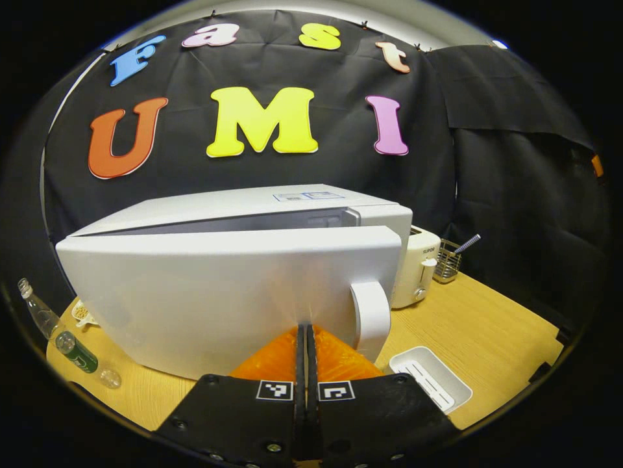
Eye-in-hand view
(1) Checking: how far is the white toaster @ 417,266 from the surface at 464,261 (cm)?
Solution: 75.7 cm
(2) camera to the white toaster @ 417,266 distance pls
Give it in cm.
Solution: 32.3 cm
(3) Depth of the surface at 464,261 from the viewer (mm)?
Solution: 813 mm
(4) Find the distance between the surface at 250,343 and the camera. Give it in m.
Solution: 0.135 m
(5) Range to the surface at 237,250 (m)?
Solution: 0.114 m
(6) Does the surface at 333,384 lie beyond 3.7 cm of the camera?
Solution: yes
